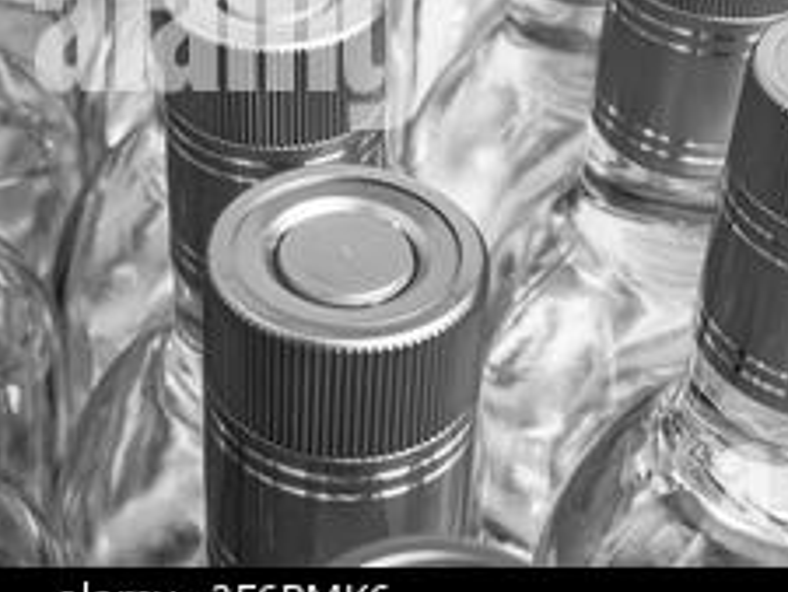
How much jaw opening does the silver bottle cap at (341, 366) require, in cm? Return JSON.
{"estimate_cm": 3.3}
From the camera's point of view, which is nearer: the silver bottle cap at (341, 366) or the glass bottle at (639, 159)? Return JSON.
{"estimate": "silver bottle cap"}
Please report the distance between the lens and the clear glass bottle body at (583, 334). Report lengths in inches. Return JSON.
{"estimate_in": 16.4}
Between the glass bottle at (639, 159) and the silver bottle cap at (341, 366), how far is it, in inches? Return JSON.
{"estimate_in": 3.2}
